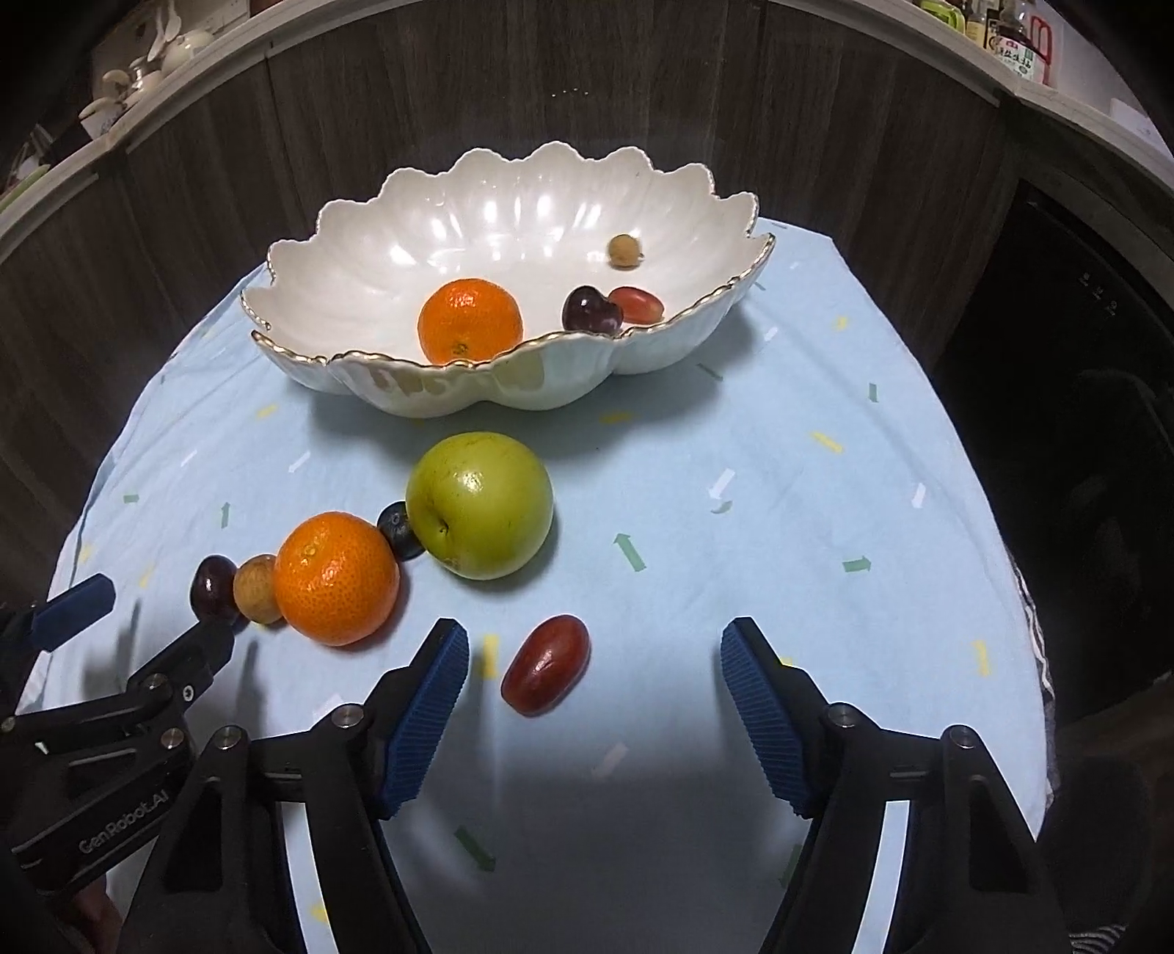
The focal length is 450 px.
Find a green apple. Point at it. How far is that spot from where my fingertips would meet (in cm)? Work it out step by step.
Where the fingertips would meet: pixel (597, 630), depth ~ 12.9 cm
Green apple: pixel (478, 492), depth ~ 12.8 cm
Forward = object depth - fingertip depth = 12.8 - 12.9 = -0.1 cm
Right of the fingertips ~ -3.4 cm
Down from the fingertips ~ -4.0 cm
Distance = sqrt(forward**2 + right**2 + down**2) = sqrt((-0.1)**2 + (-3.4)**2 + (-4.0)**2) = 5.3 cm
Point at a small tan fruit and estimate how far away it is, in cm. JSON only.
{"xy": [254, 577], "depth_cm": 12.8}
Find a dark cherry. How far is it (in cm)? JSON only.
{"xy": [585, 310], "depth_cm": 20.3}
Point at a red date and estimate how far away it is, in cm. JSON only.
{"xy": [548, 664], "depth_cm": 12.4}
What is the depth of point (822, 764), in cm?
6.2
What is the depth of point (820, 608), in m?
0.14
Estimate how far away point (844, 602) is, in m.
0.15
